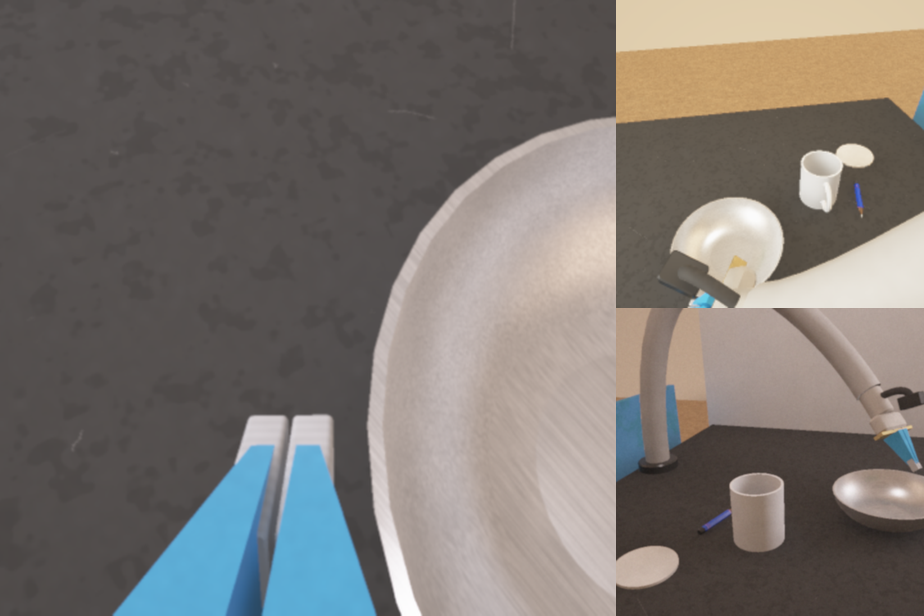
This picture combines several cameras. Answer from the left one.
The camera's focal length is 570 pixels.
> For this image, determine the depth of point (155, 412). In centimeters, please.
16.3 cm.
> I need to know if point (96, 592) is closer than 7.9 cm to the camera.
No.
> What's the camera's distance to point (241, 30)? In centimeters, please.
22.7 cm.
> Is it point (424, 432) or the bowl @ (577, 381) that's farther from the camera?
The bowl @ (577, 381).
> Depth of point (340, 73) from the viewer? In centimeters, please.
22.1 cm.
> How far does the camera sit from point (404, 69)? In centimeters, please.
22.4 cm.
